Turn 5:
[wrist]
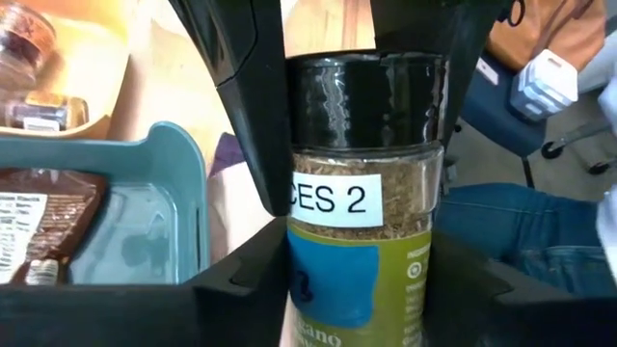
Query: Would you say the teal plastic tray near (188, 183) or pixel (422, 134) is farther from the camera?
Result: The teal plastic tray near (188, 183)
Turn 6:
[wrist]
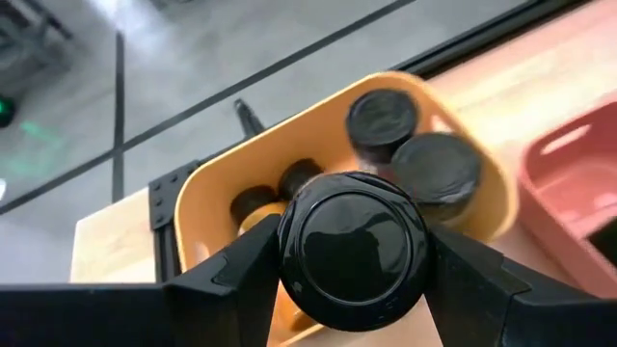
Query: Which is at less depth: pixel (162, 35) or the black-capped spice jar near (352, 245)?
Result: The black-capped spice jar near (352, 245)
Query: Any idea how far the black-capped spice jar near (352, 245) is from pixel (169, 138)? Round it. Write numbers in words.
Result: Seventy-three inches
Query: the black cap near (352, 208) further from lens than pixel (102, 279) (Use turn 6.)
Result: No
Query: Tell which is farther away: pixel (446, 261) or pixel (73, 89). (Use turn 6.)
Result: Pixel (73, 89)
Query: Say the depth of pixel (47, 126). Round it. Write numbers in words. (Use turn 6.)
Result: Eighty-seven inches
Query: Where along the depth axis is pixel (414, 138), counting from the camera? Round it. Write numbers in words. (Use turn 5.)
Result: Three inches
